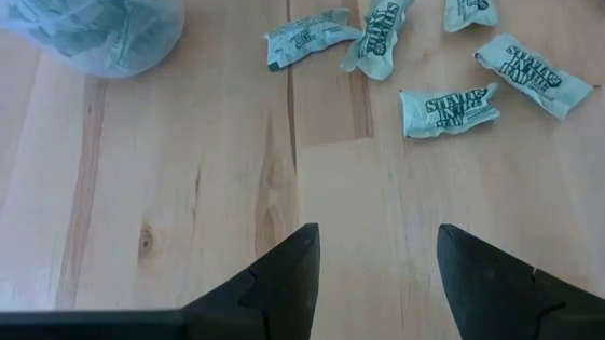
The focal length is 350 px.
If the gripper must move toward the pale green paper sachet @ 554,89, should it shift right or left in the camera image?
right
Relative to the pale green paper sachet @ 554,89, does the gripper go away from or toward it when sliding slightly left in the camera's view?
away from
